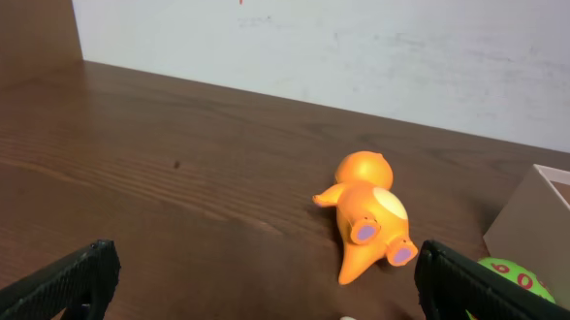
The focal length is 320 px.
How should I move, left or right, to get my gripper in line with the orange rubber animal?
Right

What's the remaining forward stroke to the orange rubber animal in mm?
~142 mm

